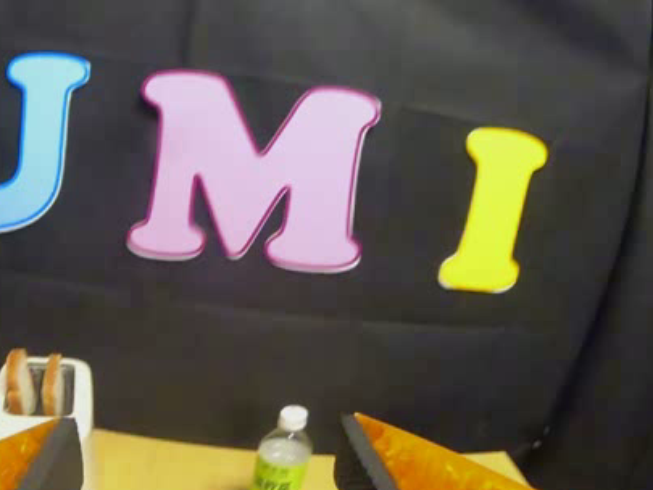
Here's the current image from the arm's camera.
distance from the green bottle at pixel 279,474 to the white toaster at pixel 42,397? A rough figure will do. 29 cm.
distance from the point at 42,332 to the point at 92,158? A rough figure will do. 32 cm.
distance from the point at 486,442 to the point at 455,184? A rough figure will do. 59 cm.
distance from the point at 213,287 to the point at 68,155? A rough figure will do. 31 cm.
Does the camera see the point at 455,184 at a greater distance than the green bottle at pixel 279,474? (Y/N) Y.
